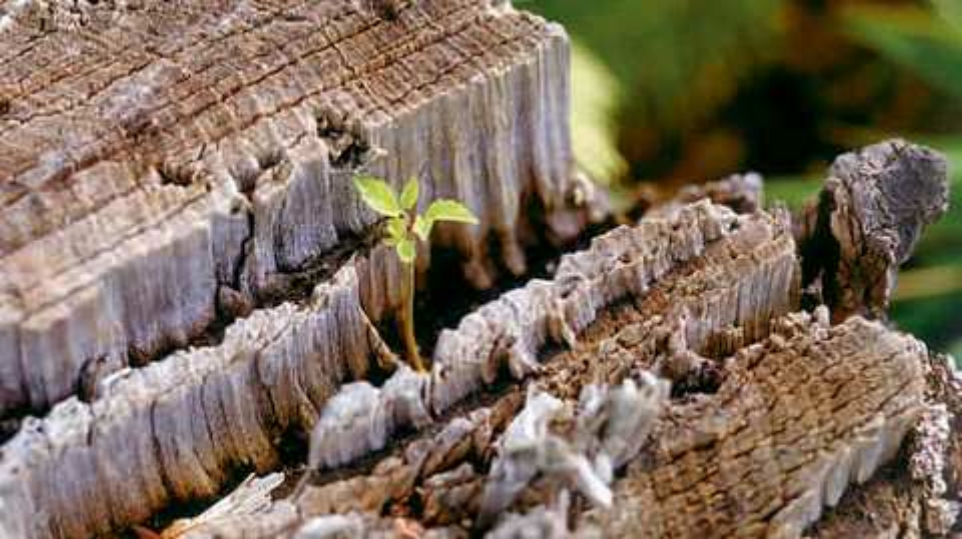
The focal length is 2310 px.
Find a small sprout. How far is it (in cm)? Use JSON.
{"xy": [409, 237], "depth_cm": 62.5}
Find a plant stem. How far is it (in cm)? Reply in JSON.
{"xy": [409, 321], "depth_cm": 64.5}
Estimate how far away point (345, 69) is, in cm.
64.0
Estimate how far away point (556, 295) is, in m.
0.627
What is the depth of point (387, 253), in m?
0.635
